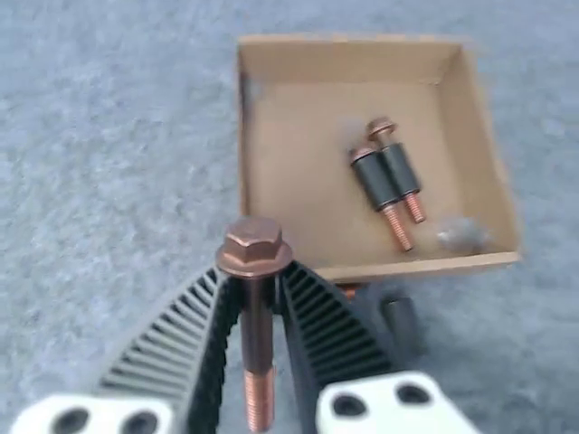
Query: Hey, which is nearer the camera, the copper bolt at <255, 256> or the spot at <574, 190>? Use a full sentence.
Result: Between the copper bolt at <255, 256> and the spot at <574, 190>, the one that comes first in depth is the copper bolt at <255, 256>.
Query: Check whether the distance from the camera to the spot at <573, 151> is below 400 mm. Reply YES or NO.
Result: YES
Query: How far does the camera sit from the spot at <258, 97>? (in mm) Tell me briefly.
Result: The spot at <258, 97> is at a depth of 285 mm.
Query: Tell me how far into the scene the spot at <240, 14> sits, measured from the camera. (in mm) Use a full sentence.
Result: Along the camera's viewing axis, the spot at <240, 14> is 317 mm out.
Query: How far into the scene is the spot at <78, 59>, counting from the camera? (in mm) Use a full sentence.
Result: The z-distance from the camera to the spot at <78, 59> is 293 mm.
